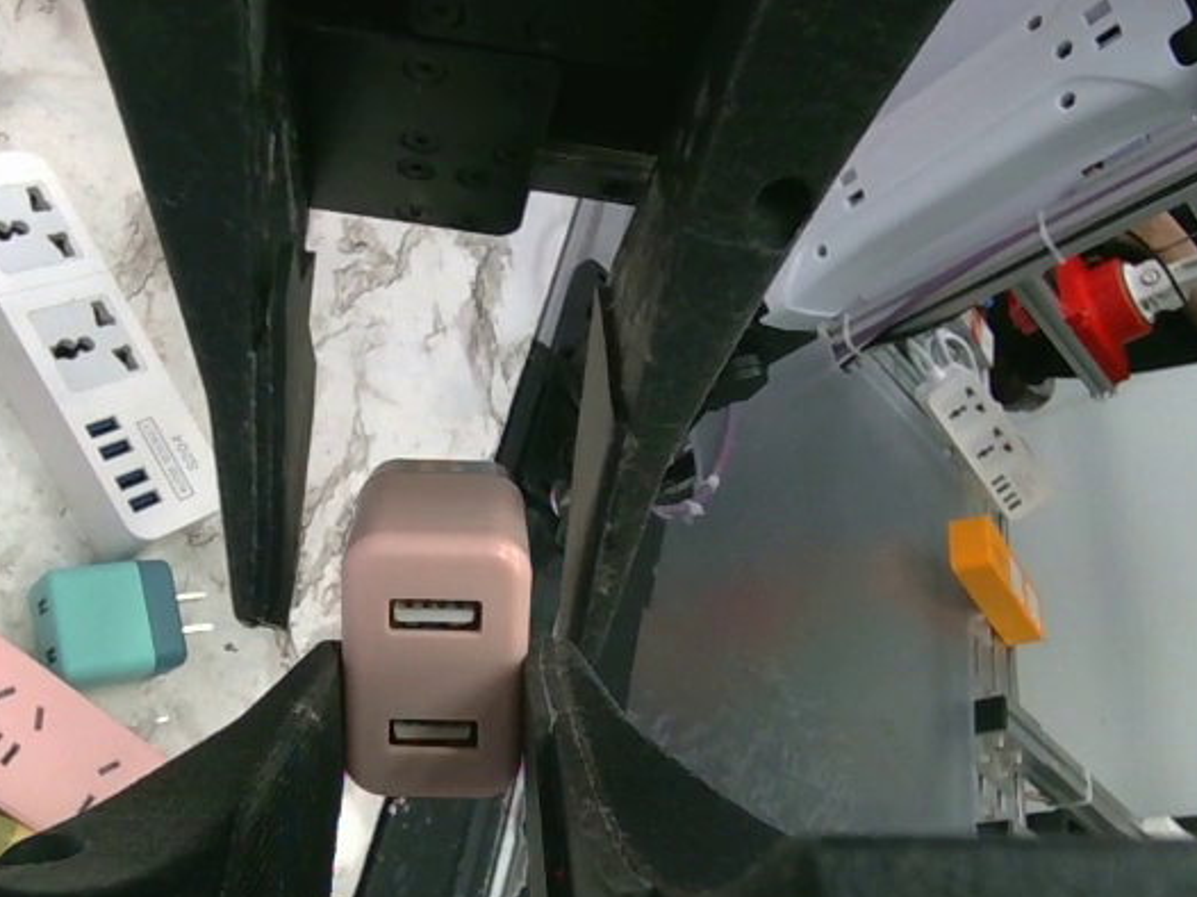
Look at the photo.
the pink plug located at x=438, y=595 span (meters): 0.05
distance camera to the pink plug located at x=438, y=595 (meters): 0.13
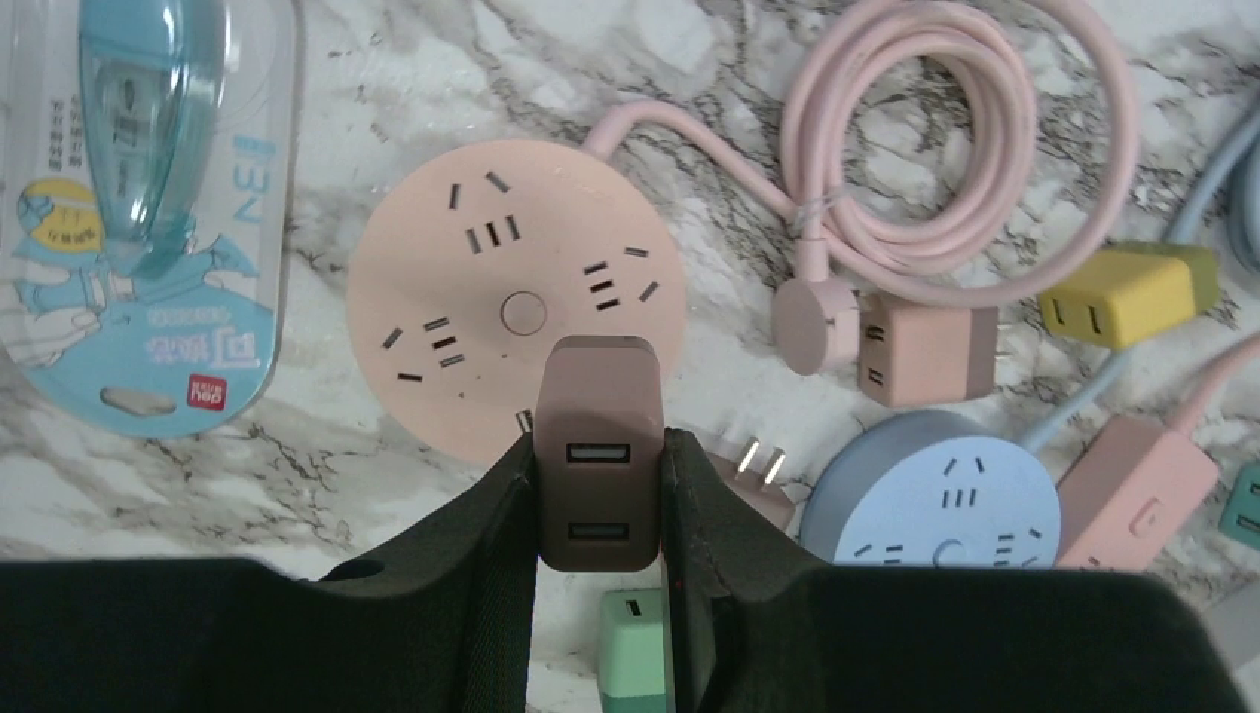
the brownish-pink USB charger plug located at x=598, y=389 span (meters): 0.05
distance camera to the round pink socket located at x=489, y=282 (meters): 0.20
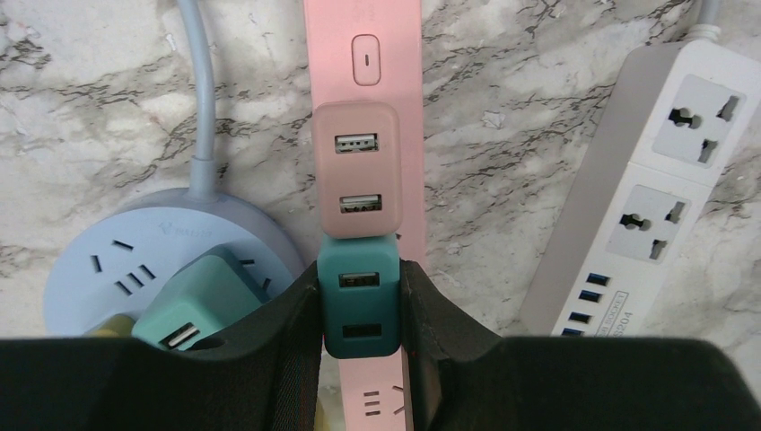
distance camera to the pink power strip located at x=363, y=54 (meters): 0.14
